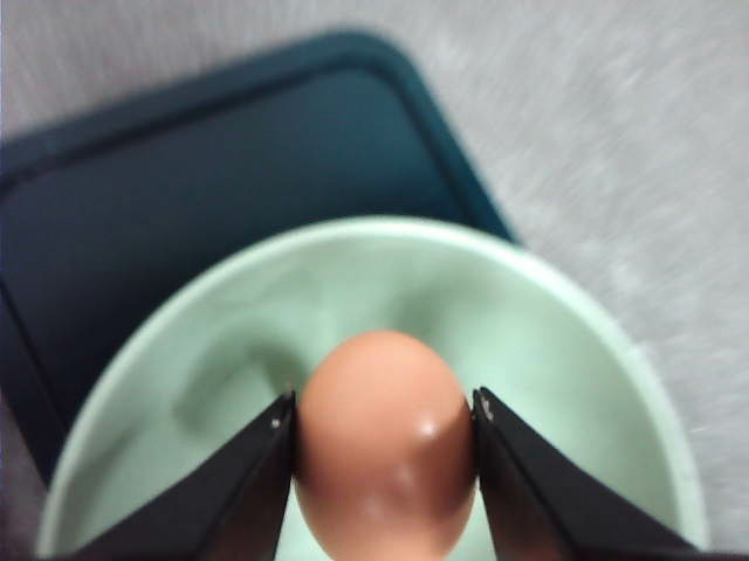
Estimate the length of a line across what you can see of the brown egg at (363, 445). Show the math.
True span ≈ 3.6 cm
Edges: (297, 445), (472, 445)
Span in pixels = 472 - 297 = 175 px
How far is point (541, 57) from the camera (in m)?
0.222
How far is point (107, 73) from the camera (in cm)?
18.3
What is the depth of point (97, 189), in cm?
17.0
